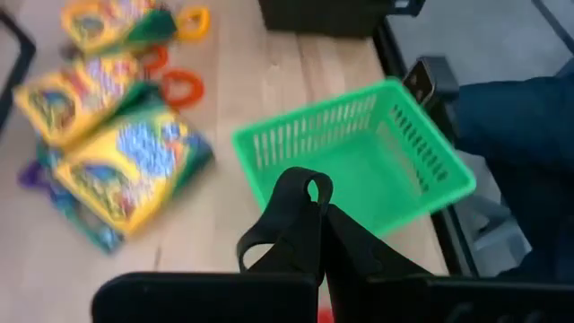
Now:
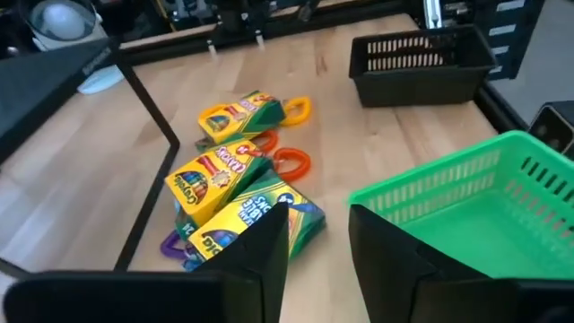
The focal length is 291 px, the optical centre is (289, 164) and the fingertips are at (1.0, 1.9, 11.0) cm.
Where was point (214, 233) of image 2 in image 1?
[87, 169]
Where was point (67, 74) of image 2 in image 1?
out of view
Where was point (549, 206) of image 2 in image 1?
[404, 148]
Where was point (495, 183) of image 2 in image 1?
[369, 125]
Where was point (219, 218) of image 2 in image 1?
[93, 151]
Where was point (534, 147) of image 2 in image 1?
[400, 97]
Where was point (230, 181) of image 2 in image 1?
[104, 107]
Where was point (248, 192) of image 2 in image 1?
[127, 121]
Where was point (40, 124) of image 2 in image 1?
out of view
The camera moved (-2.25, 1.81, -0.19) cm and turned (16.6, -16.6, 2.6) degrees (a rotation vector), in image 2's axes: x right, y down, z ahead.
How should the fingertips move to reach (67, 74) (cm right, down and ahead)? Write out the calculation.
In image 1: out of view, so can't triangulate
Estimated depth ≈ 25.1 cm
Right of the camera ≈ -19.4 cm
Down from the camera ≈ -7.9 cm
Offset = (right, down, depth) − fingertips = (-19.4, -7.9, 25.1) − (1.0, 1.9, 11.0) = (-20.4, -9.8, 14.1) cm
Between the fingers? no
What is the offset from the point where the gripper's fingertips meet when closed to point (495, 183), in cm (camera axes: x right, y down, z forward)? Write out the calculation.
In image 1: (369, 125)
Lens distortion: small
With the camera's turn undone = (369, 125) rotated by (-16.6, 16.6, -2.6) degrees = (471, 205)
Disparity in x = 471 − 495 = -24 px
Pixels from centre = 471 − 289 = 182 px
Depth = (focal length × move right − pixels from centre × move ahead) / disparity = (291 × (-2.25) − 182 × (-0.19)) / (-24) = (-654.75 − (-34.58)) / (-24) = -620.17 / (-24) = 25.8 cm
Right of the camera ≈ 18.5 cm
Down from the camera ≈ 1.7 cm
Offset = (right, down, depth) − fingertips = (18.5, 1.7, 25.8) − (1.0, 1.9, 11.0) = (17.5, -0.2, 14.8) cm
Between the fingers? no
